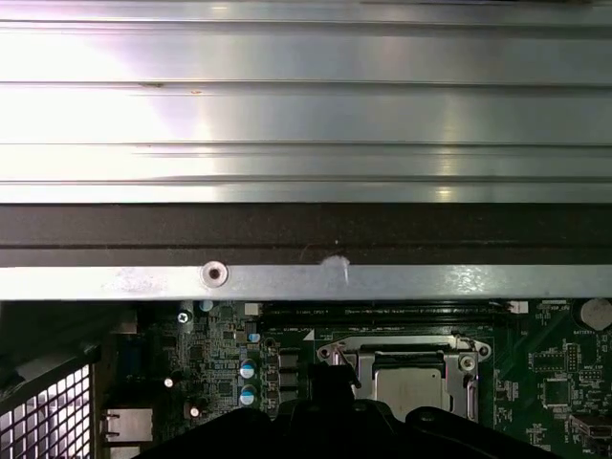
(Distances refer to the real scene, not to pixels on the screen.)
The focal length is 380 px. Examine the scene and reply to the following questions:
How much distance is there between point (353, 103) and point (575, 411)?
0.771ft

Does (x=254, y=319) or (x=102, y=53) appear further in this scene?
(x=102, y=53)

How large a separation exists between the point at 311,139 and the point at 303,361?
0.14m

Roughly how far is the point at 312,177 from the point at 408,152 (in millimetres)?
68

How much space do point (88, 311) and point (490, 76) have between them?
26.6 cm

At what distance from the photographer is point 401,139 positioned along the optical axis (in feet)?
0.83

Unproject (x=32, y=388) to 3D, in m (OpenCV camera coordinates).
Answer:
(-0.102, 0.058, 0.140)

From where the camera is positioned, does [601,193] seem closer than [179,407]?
No

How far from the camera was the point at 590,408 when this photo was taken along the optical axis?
0.23 metres

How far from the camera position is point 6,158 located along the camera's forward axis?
9.63 inches

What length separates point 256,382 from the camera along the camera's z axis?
21.9 centimetres

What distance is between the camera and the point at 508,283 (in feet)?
0.24

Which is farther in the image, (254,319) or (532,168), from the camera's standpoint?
(532,168)

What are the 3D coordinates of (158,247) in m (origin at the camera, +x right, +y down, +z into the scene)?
(-0.028, 0.002, 0.071)

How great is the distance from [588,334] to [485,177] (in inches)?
4.52

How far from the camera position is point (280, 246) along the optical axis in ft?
0.23

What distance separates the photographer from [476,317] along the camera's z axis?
22.2 cm

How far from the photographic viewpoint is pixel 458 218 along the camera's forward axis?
72 mm

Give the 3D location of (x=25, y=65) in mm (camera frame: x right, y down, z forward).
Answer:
(-179, -108, 238)

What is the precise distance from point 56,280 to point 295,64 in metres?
0.22

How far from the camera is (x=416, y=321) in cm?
22.1
